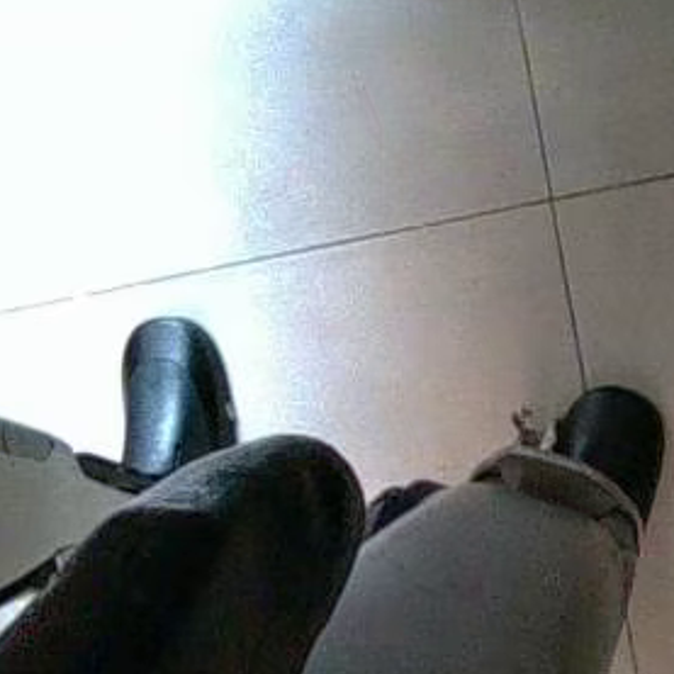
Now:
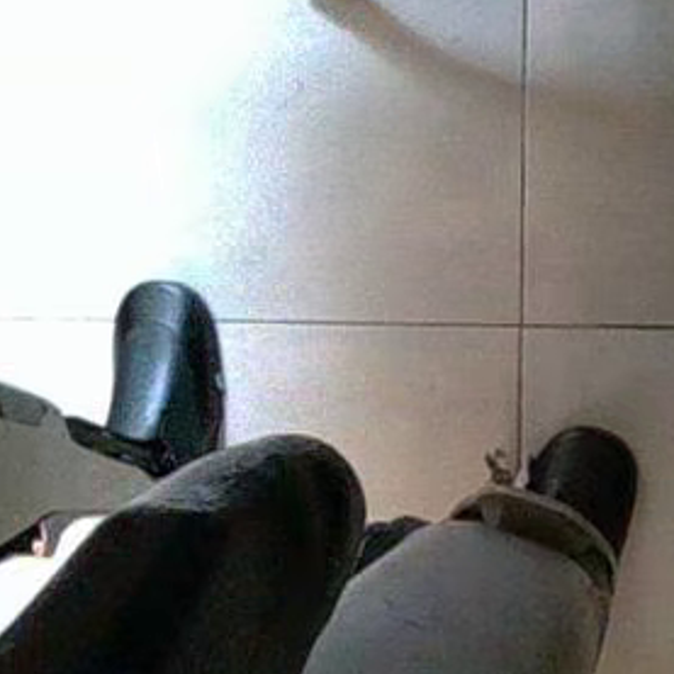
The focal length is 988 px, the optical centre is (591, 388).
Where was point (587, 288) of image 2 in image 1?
[611, 149]
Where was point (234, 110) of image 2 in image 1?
[231, 52]
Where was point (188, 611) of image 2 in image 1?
on the gripper
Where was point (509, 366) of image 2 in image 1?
[549, 243]
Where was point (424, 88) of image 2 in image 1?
out of view
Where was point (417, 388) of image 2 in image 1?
[462, 285]
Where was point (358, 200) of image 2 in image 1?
[369, 112]
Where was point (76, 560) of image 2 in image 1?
on the gripper
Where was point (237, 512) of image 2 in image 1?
on the gripper
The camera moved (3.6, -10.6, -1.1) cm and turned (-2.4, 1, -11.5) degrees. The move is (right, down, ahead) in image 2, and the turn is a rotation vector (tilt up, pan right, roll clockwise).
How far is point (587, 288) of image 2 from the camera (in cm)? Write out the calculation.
Same point in image 1: (611, 149)
Lens distortion: small
Without the rotation = (611, 149) rotated by (2.4, -1, 11.5) degrees = (646, 112)
Shift in y = 112 − 288 = -176 px
Pixels from centre = 112 − 388 = -276 px
Depth = (focal length × move down − pixels from centre × move ahead) / shift = (988 × (-10.6) − (-276) × (-1.1)) / (-176) = (-10472.8 − 303.6) / (-176) = -10776.4 / (-176) = 61.2 cm
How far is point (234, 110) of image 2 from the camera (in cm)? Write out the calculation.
Same point in image 1: (231, 52)
Lens distortion: small
Without the rotation = (231, 52) rotated by (2.4, -1, 11.5) degrees = (286, -66)
Shift in y = -66 − 110 = -176 px
Pixels from centre = -66 − 388 = -454 px
Depth = (focal length × move down − pixels from centre × move ahead) / shift = (988 × (-10.6) − (-454) × (-1.1)) / (-176) = (-10472.8 − 499.4) / (-176) = -10972.2 / (-176) = 62.3 cm
